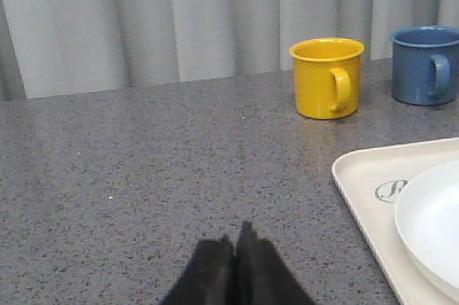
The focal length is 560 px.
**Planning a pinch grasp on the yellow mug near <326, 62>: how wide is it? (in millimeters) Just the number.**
66

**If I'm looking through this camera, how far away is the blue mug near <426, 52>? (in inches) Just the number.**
22.2

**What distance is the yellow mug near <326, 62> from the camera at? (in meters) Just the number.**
0.549

